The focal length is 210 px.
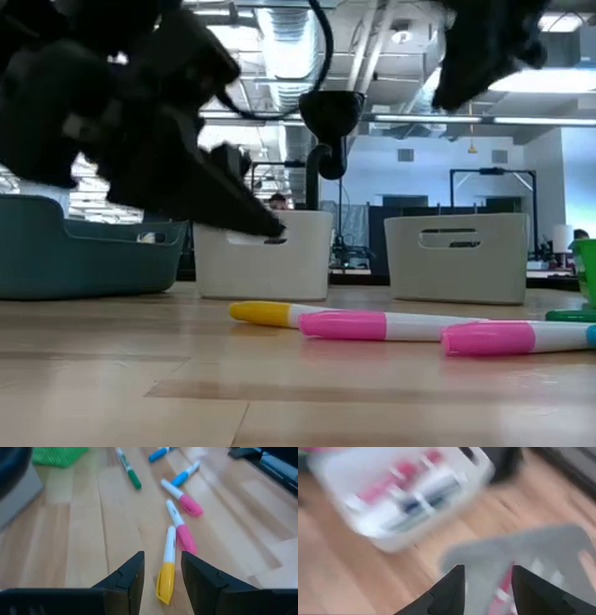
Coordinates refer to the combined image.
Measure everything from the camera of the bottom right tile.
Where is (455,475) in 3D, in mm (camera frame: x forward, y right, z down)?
(377, 17, -100)

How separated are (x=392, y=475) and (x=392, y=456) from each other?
0.029 meters

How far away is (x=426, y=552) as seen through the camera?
0.315 meters

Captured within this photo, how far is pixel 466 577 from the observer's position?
29.8cm

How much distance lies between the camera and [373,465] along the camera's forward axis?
1.083ft

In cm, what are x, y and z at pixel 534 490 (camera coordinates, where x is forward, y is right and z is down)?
(37.7, 16.3, -7.7)

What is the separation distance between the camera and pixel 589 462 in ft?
1.480

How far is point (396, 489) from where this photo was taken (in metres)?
0.348

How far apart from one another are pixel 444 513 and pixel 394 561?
10.0 centimetres

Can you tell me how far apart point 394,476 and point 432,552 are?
13.9 cm

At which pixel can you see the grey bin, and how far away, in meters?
[545,558], 0.312 meters

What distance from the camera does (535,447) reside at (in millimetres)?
411

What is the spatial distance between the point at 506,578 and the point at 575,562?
0.099m

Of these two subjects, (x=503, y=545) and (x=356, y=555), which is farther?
(x=356, y=555)

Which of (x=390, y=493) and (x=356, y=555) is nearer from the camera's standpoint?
(x=356, y=555)

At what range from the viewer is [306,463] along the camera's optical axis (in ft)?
1.099

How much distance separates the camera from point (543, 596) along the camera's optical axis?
2.65 inches

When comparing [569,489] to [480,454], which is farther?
[569,489]

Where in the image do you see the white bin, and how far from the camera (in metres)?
[401,474], 0.353 metres
